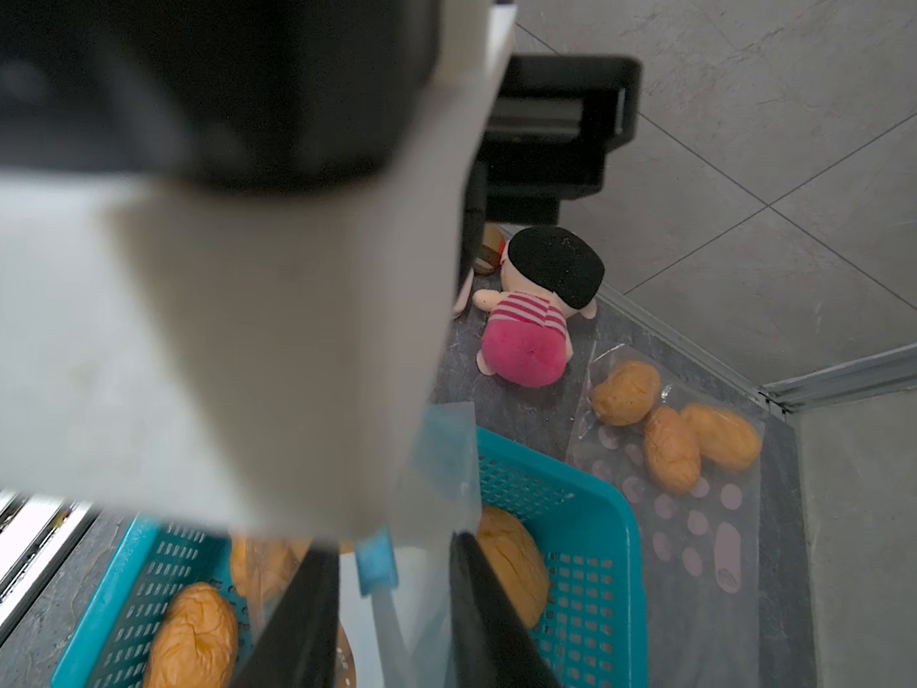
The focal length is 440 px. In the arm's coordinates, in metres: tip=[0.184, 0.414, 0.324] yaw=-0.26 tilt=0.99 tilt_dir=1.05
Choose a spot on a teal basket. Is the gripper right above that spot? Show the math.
Teal basket: pixel (578, 520)
Going straight down, the gripper lands at: (262, 542)
Offset right in the image ≈ 0.255 m
Offset up in the image ≈ 0.018 m
Image right, in the arm's axes = (cos(yaw), sin(yaw)) = (cos(-0.26), sin(-0.26)) = (0.966, -0.257)
Image up, in the arm's axes = (-sin(yaw), cos(yaw)) = (0.257, 0.966)
Move = offset right × image right + offset up × image up = 0.255 × (0.966, -0.257) + 0.018 × (0.257, 0.966) = (0.251, -0.048) m
Goal = tip + move = (0.184, 0.414) + (0.251, -0.048) = (0.435, 0.366) m
Distance to move = √(0.251² + (-0.048)²) = 0.256 m
Lined up (within 0.02 m)? 0.256 ≥ 0.02, so no
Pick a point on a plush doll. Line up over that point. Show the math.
Plush doll: pixel (552, 266)
Going straight down, the gripper lands at: (262, 542)
Offset right in the image ≈ 0.267 m
Offset up in the image ≈ 0.256 m
Image right, in the arm's axes = (cos(yaw), sin(yaw)) = (cos(-0.26), sin(-0.26)) = (0.966, -0.257)
Image up, in the arm's axes = (-sin(yaw), cos(yaw)) = (0.257, 0.966)
Move = offset right × image right + offset up × image up = 0.267 × (0.966, -0.257) + 0.256 × (0.257, 0.966) = (0.324, 0.179) m
Goal = tip + move = (0.184, 0.414) + (0.324, 0.179) = (0.508, 0.593) m
Distance to move = √(0.324² + 0.179²) = 0.370 m
Lined up before moving (within 0.02 m)? 0.370 ≥ 0.02, so no
